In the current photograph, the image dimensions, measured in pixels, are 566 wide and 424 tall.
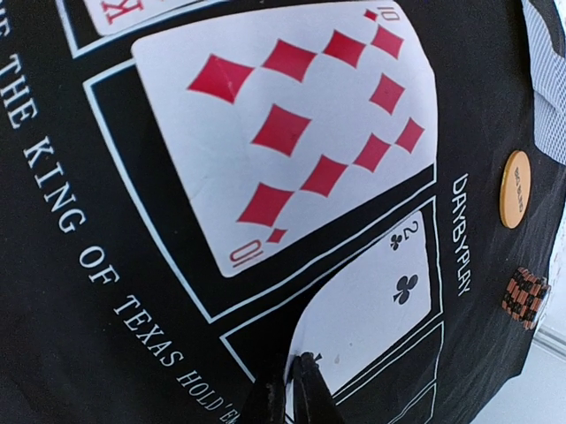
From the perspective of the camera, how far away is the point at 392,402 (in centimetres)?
14.8

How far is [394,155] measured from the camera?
0.293ft

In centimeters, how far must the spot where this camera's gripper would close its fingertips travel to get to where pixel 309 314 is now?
1.9

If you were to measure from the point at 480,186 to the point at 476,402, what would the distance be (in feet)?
1.129

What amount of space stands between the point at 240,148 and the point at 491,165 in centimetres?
13.1

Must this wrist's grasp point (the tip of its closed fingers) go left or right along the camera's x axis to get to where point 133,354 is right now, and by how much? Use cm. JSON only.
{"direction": "left", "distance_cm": 4.4}

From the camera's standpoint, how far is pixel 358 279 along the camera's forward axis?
0.102 metres

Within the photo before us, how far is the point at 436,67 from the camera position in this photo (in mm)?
94

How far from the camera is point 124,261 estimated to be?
0.065m

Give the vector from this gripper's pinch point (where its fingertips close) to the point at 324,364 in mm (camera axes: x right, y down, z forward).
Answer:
(14, 8, 14)

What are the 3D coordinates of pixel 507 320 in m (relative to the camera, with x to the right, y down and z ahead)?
(0.212, 0.105, 0.220)

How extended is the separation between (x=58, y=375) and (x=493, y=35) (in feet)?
0.735

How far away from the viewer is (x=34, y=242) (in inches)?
2.10

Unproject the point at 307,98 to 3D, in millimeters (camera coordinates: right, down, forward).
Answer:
(6, -27, 70)

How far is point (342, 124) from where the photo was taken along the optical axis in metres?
0.076

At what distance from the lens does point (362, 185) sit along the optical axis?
0.087 meters

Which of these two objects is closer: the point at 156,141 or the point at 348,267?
the point at 156,141

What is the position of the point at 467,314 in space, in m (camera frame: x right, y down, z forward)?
(0.116, 0.066, 0.159)

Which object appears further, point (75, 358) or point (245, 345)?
point (245, 345)

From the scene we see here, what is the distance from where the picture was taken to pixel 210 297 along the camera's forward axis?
0.077 meters

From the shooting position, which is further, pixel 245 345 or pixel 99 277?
pixel 245 345

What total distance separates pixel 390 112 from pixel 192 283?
0.242 feet

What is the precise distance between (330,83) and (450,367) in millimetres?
213

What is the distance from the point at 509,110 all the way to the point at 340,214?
129mm

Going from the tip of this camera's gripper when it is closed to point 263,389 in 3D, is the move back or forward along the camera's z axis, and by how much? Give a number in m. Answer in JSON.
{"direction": "back", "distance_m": 0.024}
